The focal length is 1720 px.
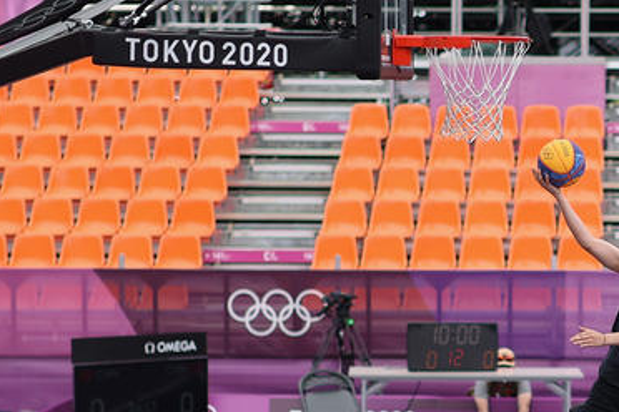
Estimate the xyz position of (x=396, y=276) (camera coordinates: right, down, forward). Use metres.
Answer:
(0.89, 0.72, 17.52)

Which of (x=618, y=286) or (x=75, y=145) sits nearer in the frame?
(x=618, y=286)

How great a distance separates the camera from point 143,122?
74.6ft

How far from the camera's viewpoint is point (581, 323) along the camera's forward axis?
17.3 meters

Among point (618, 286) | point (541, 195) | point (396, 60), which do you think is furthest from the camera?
point (541, 195)

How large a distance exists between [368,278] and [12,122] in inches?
289

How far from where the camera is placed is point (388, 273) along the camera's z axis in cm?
1751

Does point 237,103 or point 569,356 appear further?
point 237,103

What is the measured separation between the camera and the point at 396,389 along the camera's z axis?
694 inches

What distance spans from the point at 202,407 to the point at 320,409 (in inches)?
48.1

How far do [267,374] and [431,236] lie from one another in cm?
292

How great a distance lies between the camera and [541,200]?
20.0 m

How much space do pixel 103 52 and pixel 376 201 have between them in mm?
10661

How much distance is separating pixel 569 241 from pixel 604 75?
4.50m

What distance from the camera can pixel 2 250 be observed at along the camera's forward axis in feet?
65.7

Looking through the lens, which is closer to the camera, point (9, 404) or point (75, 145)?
point (9, 404)

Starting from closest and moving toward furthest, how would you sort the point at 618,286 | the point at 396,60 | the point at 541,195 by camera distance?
the point at 396,60 < the point at 618,286 < the point at 541,195

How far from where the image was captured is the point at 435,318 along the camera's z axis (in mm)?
17423

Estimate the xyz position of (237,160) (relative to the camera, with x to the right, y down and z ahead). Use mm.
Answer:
(-922, -583, 22052)

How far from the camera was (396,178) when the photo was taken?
20.8 metres

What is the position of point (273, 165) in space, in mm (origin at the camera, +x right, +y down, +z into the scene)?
(-465, -530, 22490)

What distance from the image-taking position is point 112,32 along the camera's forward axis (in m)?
9.93

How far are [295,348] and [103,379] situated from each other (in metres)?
2.17
